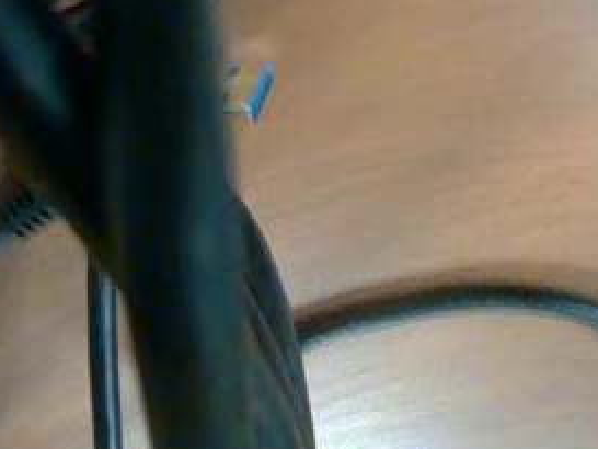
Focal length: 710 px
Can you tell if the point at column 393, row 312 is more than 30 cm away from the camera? No.
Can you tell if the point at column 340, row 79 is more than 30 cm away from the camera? No.
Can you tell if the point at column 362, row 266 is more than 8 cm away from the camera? Yes.
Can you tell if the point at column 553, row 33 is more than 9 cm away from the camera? Yes.
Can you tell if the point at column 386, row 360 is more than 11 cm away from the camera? Yes.
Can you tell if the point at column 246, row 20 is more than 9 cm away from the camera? Yes.
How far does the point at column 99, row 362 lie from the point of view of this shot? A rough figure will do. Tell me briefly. I'd say 18 cm.
